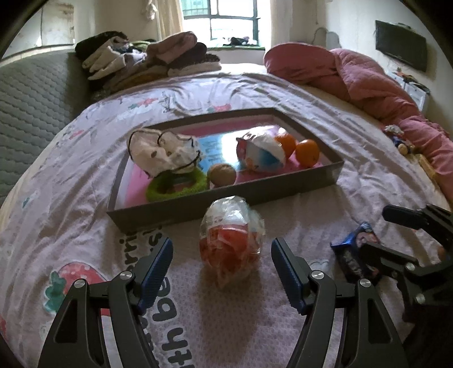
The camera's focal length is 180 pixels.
Query: Which lies at the greater depth: the walnut @ (221, 174) or the bed @ (283, 333)?
Result: the walnut
Query: Which has the lower depth value, the shallow grey box @ (254, 195) or the toy egg @ (231, 239)?
Result: the toy egg
Query: What does the toy egg @ (231, 239) measure across (cm)?
Result: 5.5 cm
